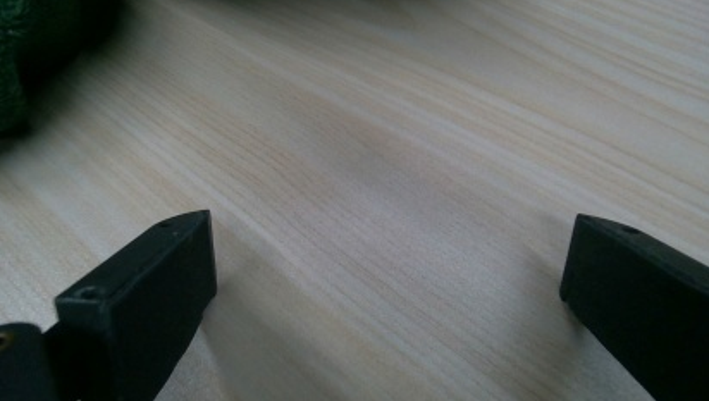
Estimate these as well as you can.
i need the depth for point (503, 181) Looks like 11.5 centimeters.
How far away from the viewer does point (258, 28) sit? 14.5 centimeters.
Check whether point (632, 312) lies at a greater depth than point (54, 315). nope
how much farther is point (283, 167) compared to point (157, 245) Estimated 5.3 centimeters.
